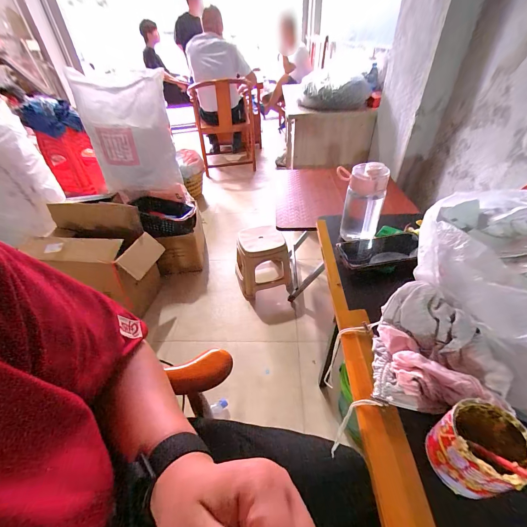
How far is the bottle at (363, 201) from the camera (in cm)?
52.6
